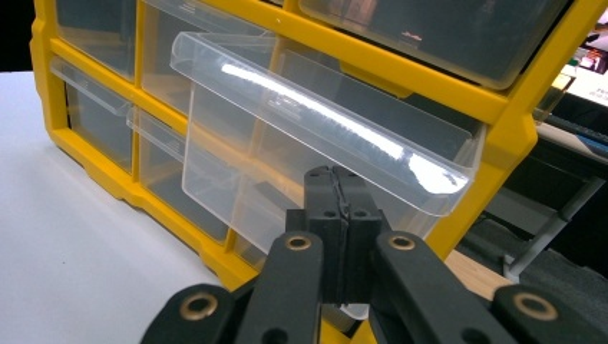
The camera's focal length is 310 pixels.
**Question:** need distance point (x=210, y=202) to point (x=250, y=245)
[1] 9.7 cm
[2] 21.1 cm
**Answer:** [1] 9.7 cm

**Question:** Compared with point (x=46, y=109), is point (x=585, y=113) closer to the camera?
[1] Yes
[2] No
**Answer:** [2] No

**Question:** dist point (x=46, y=109) to point (x=112, y=197)?
[1] 20.8 cm
[2] 12.0 cm
**Answer:** [2] 12.0 cm

